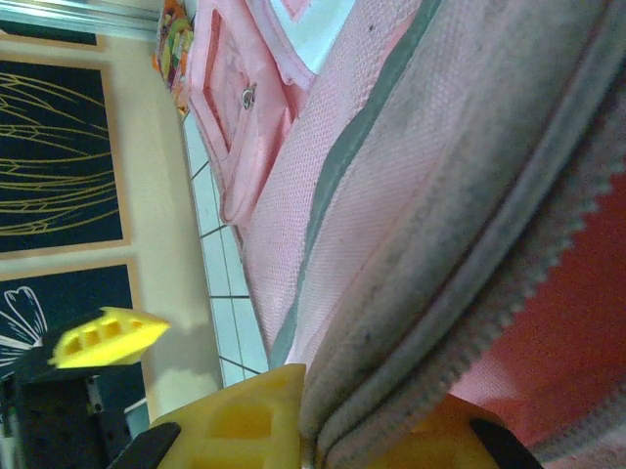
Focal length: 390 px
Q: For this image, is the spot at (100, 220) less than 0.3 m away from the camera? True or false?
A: False.
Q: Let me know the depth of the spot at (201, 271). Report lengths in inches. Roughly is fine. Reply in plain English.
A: Looking through the camera, the spot at (201, 271) is about 27 in away.
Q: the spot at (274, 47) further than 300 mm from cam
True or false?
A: False.
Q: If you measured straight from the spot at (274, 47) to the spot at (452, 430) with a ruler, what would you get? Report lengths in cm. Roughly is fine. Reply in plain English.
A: Measured in 3D, the distance from the spot at (274, 47) to the spot at (452, 430) is 18 cm.
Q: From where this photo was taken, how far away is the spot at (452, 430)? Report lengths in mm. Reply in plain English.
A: Measured from the camera, the spot at (452, 430) is 60 mm away.
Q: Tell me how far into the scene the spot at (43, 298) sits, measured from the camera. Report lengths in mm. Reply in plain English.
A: The spot at (43, 298) sits 597 mm from the camera.
